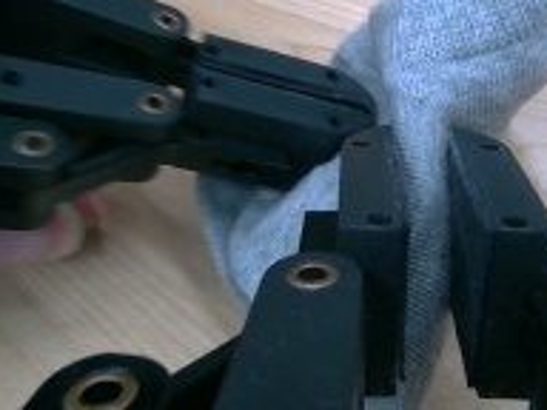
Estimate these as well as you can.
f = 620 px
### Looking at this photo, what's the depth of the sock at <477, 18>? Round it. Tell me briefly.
Approximately 8 cm.

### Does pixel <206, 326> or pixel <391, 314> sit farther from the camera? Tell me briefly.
That would be pixel <206, 326>.

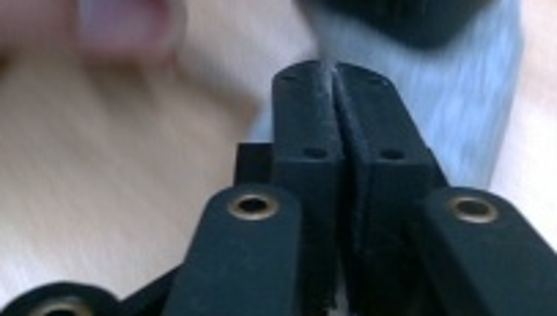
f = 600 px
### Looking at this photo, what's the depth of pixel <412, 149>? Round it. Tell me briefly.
Approximately 8 cm.

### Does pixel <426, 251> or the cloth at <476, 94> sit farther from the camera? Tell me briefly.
That would be the cloth at <476, 94>.

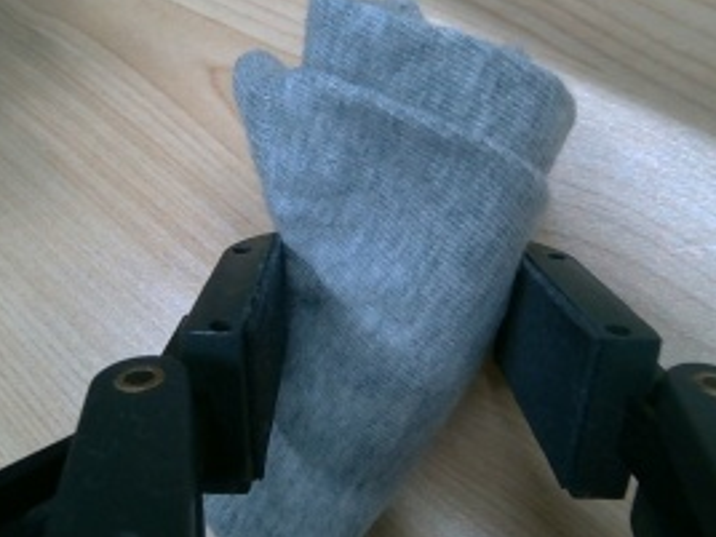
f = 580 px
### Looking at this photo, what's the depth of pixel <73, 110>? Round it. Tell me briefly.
Approximately 16 cm.

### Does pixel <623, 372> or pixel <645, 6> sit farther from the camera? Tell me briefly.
That would be pixel <645, 6>.

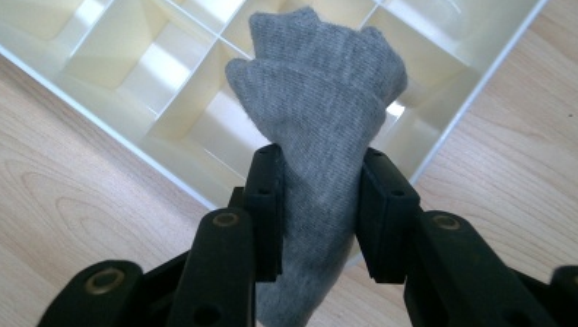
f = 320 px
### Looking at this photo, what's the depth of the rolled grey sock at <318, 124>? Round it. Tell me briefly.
Approximately 8 cm.

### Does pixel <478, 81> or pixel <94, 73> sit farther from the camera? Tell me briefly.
That would be pixel <94, 73>.

